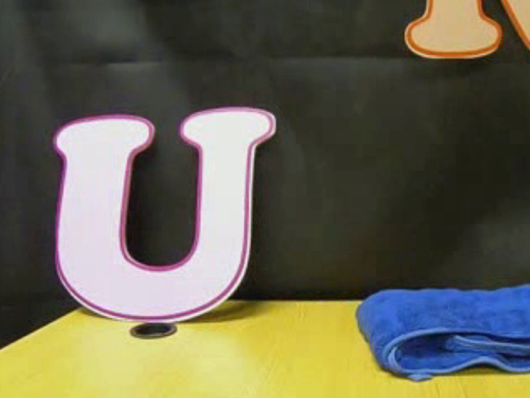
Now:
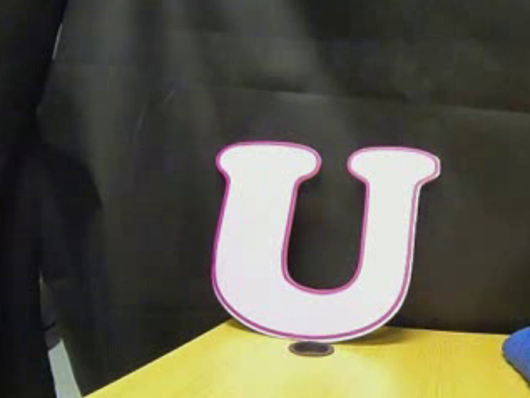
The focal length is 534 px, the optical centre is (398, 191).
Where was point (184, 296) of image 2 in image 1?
[29, 285]
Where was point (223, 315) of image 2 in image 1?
[69, 301]
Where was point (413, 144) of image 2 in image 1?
[246, 103]
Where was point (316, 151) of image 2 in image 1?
[149, 120]
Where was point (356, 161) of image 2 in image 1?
[189, 126]
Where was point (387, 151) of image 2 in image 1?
[219, 113]
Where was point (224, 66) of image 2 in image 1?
[56, 44]
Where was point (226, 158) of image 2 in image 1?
[62, 137]
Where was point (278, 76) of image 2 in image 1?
[109, 47]
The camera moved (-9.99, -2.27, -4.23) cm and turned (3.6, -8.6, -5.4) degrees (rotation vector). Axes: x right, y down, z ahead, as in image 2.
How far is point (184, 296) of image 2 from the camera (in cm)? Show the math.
Same point in image 1: (29, 285)
Lens distortion: too large to triangulate
Estimated depth ≈ 64.2 cm
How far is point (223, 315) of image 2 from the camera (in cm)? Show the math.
Same point in image 1: (69, 301)
Lens distortion: too large to triangulate
Estimated depth ≈ 65.7 cm
